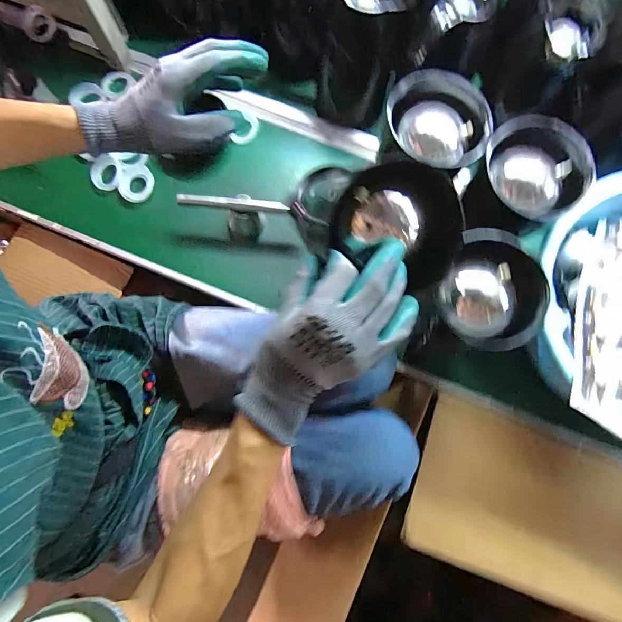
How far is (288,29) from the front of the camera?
611 mm

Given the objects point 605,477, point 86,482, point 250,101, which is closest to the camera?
point 86,482

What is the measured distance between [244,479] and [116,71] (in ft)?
2.47

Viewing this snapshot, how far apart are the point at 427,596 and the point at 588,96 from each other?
94.5cm

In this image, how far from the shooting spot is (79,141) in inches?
14.00

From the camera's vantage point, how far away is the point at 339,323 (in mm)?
269

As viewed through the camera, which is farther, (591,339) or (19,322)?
(591,339)

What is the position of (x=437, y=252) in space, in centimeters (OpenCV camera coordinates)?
(14.9, -6.8, 41.7)

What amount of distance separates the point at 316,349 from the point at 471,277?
0.835 ft

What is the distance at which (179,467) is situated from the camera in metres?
0.44

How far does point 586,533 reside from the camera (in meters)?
0.49

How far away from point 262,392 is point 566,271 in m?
0.51

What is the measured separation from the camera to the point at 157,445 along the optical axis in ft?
1.52

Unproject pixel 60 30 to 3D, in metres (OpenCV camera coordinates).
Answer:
(-0.472, -0.529, 0.672)

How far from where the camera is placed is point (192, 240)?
0.60m

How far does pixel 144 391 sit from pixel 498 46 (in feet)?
2.34

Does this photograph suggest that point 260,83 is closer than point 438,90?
No

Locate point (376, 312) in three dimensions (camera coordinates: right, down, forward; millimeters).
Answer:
(52, 1, 287)

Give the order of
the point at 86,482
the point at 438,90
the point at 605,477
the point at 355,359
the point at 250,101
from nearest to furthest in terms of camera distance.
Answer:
1. the point at 355,359
2. the point at 86,482
3. the point at 438,90
4. the point at 605,477
5. the point at 250,101

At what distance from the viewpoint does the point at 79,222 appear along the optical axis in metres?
0.60

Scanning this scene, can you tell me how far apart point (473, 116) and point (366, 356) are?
0.38m

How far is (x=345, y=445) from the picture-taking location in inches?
16.50

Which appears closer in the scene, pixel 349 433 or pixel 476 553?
pixel 349 433
